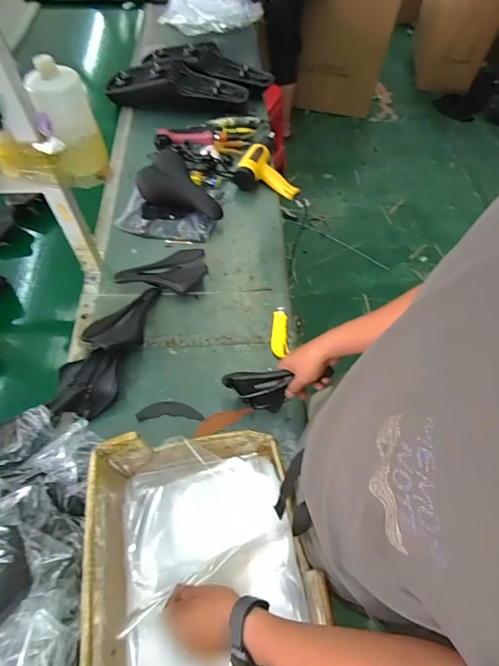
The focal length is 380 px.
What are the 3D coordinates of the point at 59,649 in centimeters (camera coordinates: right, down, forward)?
(-21.3, 35.3, 42.3)

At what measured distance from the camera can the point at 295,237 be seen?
6.431ft

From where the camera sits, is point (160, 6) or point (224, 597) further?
point (160, 6)

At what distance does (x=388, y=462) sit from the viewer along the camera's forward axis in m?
0.268

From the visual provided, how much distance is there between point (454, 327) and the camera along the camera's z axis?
0.266 meters

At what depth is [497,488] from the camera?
0.617 feet

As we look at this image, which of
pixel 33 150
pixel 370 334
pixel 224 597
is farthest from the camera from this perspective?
pixel 33 150

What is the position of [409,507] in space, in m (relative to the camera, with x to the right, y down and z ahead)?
(0.102, 0.111, 0.241)

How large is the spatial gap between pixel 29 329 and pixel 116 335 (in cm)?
54.8

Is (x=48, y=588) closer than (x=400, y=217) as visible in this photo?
Yes

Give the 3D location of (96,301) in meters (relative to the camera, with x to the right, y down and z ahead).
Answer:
(-0.383, -0.078, 0.948)

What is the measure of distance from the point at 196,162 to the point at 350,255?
1.009 meters

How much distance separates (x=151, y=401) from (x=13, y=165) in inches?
21.03

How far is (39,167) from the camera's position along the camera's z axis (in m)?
0.732

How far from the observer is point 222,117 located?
1.327m

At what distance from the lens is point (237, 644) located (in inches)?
17.41

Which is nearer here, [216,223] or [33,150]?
[33,150]

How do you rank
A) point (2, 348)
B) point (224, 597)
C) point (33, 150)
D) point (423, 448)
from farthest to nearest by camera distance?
point (2, 348) > point (33, 150) > point (224, 597) > point (423, 448)

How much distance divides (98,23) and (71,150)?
6.427 feet

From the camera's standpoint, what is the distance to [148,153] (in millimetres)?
1240

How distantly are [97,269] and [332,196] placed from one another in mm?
1587

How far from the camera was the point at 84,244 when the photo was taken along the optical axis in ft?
3.004

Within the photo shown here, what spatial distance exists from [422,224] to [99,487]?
80.30 inches
